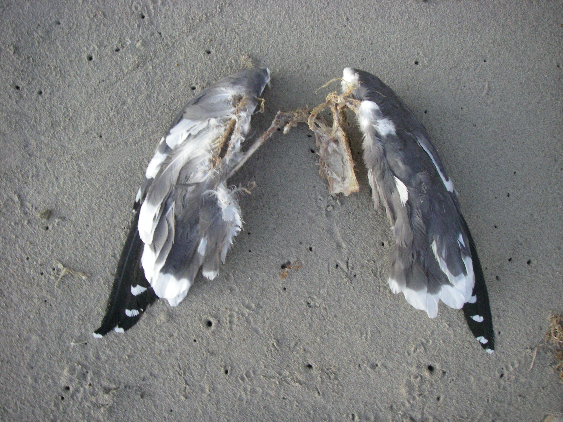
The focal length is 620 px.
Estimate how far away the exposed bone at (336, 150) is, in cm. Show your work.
Edges: (334, 92), (333, 194)
Real size: about 14.1 cm
Apparent size = sqrt((334 - 333)^2 + (194 - 92)^2) = 102 px
Distance from the camera = focal length * real size / apparent size = 620 * 14.1 / 102 = 85.7 cm
